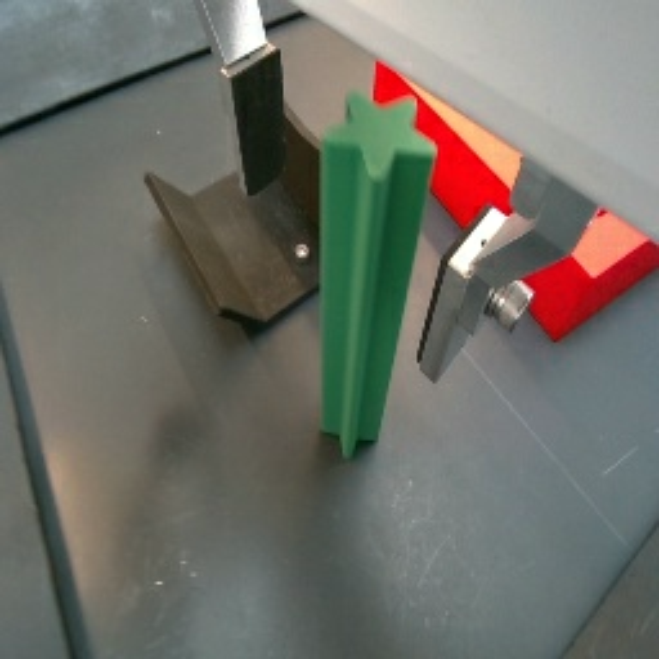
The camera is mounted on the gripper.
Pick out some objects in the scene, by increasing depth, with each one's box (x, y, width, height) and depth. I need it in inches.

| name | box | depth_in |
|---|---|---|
| green star-shaped prism | [322, 95, 113, 361] | 4.6 |
| red block | [373, 62, 286, 278] | 11.3 |
| black metal bracket | [144, 111, 175, 213] | 11.6 |

